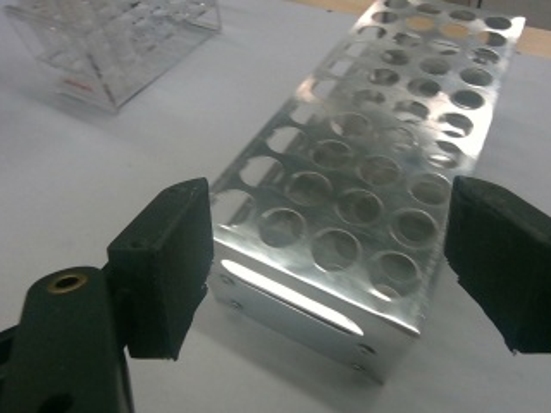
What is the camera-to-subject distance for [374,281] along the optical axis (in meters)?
0.135

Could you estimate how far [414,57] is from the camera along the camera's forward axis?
22.0 centimetres

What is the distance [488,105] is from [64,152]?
0.298m

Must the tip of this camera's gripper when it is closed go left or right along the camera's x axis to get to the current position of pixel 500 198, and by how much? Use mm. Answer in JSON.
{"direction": "right", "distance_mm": 35}

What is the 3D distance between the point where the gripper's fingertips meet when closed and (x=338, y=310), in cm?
4.6

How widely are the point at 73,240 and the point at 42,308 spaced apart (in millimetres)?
207

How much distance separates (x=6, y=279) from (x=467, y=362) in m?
0.266

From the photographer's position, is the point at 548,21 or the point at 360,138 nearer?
the point at 360,138

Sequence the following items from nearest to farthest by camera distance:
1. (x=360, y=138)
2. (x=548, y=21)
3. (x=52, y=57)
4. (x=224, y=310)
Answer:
(x=360, y=138) → (x=224, y=310) → (x=52, y=57) → (x=548, y=21)

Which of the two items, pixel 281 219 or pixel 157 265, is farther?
pixel 281 219

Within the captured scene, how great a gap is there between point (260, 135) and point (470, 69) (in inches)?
5.06

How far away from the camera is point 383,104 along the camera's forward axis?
7.68 inches

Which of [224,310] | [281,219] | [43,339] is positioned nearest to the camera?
[43,339]

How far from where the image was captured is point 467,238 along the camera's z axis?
0.290ft

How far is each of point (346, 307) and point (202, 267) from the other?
6.6cm

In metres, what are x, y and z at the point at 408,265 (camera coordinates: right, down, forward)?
(0.050, 0.022, 0.137)

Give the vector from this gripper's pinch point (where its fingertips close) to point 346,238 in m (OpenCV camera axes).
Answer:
(0.011, 0.006, 0.035)

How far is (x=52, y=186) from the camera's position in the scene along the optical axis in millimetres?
280

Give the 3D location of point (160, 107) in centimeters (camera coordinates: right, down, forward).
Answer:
(-9.7, -8.5, 32.8)

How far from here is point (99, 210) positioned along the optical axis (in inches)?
10.34

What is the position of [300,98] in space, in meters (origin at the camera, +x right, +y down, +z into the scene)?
(0.014, -0.059, 0.204)

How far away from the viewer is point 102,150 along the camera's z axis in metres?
0.300

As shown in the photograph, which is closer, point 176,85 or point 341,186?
point 341,186

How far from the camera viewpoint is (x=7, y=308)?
22.3 centimetres

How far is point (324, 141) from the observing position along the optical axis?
180 mm

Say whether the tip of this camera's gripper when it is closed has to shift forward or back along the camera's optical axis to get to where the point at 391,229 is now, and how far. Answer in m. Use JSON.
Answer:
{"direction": "forward", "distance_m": 0.036}

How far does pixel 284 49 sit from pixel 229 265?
277 mm
